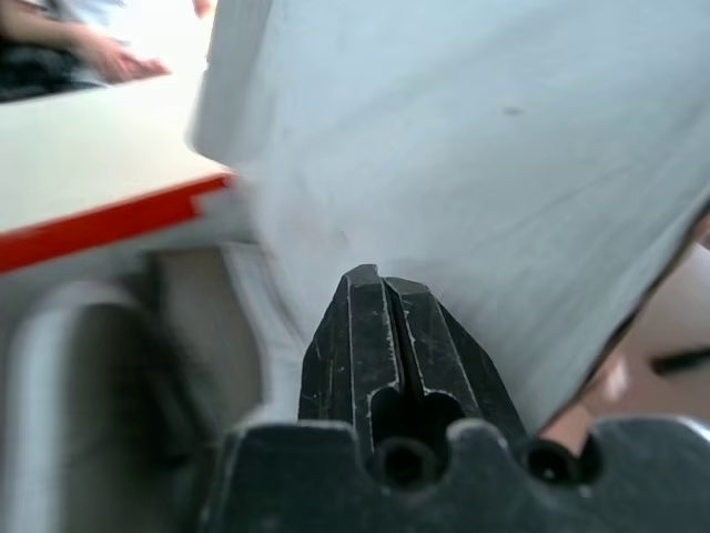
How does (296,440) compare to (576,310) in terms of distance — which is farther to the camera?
(576,310)

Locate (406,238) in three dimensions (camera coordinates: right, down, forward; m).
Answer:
(0.015, -0.007, 0.112)

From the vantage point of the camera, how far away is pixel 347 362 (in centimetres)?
6.5

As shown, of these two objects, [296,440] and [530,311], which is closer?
[296,440]

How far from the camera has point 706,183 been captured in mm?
77

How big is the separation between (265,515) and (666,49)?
10.6 cm

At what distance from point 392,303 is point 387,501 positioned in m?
0.039

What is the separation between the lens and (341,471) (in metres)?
0.046

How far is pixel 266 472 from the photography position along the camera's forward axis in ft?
0.151

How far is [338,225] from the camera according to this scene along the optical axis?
0.137 meters

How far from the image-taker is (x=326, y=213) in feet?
0.470

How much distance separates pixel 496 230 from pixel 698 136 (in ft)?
0.129

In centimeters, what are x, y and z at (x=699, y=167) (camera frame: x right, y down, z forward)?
(6.4, -1.8, 7.9)

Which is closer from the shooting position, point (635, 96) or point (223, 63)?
point (635, 96)

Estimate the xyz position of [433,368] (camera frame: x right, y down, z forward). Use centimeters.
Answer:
(1.2, 1.5, 6.4)

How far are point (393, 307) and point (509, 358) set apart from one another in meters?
0.028

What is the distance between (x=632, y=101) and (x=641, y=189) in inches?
0.78

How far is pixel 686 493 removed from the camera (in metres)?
0.042

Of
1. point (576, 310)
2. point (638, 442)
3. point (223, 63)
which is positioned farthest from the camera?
point (223, 63)

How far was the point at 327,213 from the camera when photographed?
0.467ft

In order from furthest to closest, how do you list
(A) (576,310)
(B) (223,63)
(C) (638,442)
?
(B) (223,63), (A) (576,310), (C) (638,442)

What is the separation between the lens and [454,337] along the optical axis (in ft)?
0.232

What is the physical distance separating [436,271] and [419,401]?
0.046 m
